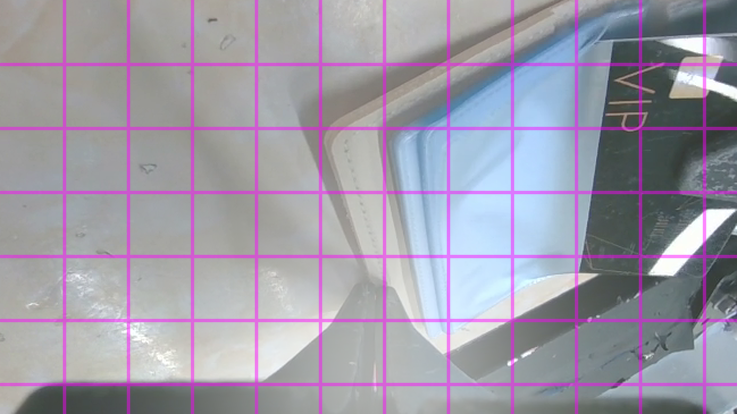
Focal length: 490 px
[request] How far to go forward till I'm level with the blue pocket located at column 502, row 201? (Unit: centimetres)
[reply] 1.5 cm
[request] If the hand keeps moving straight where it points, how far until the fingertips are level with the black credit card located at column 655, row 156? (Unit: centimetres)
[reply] 2.1 cm
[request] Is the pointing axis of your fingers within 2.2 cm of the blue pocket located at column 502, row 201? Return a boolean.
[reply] False
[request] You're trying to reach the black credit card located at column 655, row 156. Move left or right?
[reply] Right
